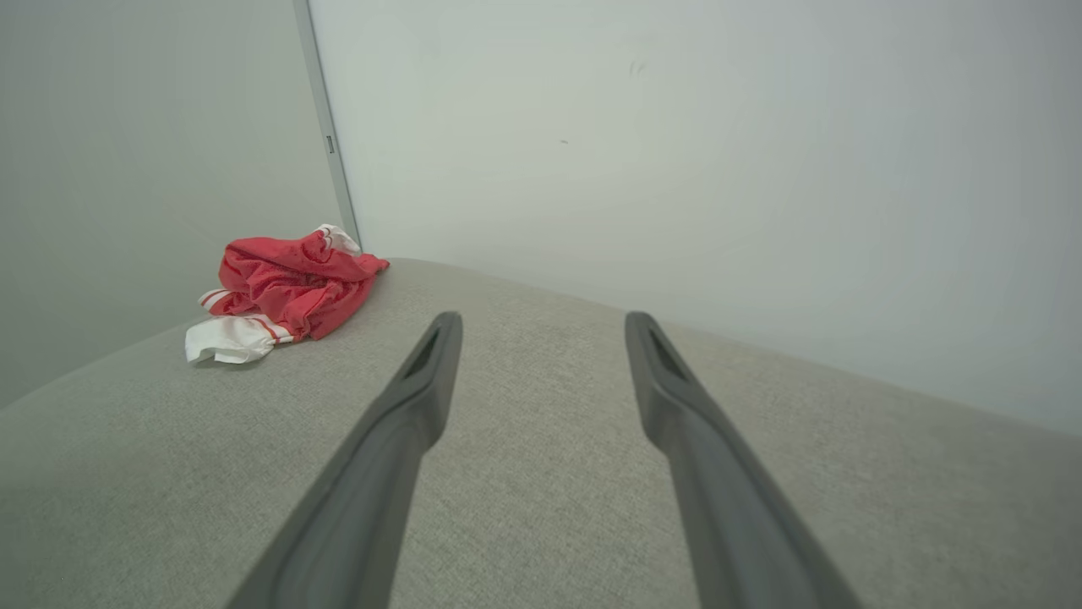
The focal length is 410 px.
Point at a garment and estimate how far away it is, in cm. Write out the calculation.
Position in the image: (298, 282)
Opposite edges: (203, 307), (374, 278)
Apparent size = √((374 - 203)² + (307 - 278)²) = 173 px
Real size ≈ 18.8 cm
Depth = focal length × real size / apparent size = 410 × 18.8 / 173 = 44.6 cm
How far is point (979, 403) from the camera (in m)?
0.421
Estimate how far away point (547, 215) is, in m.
0.672
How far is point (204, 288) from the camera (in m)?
0.800
